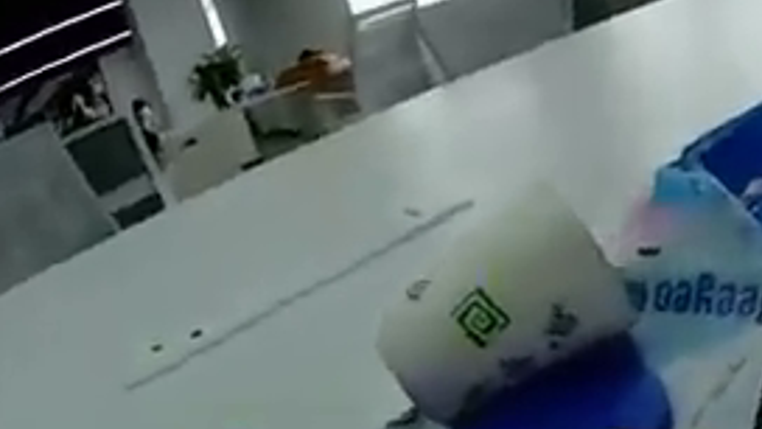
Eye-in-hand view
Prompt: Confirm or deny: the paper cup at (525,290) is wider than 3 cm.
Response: Yep.

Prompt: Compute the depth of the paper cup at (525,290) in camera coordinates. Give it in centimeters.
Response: 19.3

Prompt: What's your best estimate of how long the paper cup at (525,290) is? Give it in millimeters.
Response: 83

